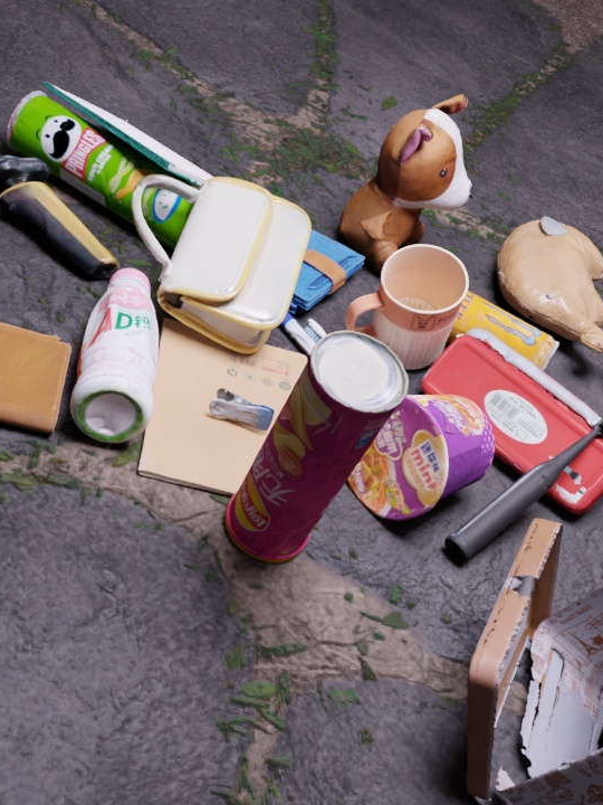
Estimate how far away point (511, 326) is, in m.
1.07
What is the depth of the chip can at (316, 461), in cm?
75.5
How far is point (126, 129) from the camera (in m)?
1.12
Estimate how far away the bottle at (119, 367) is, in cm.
90.3
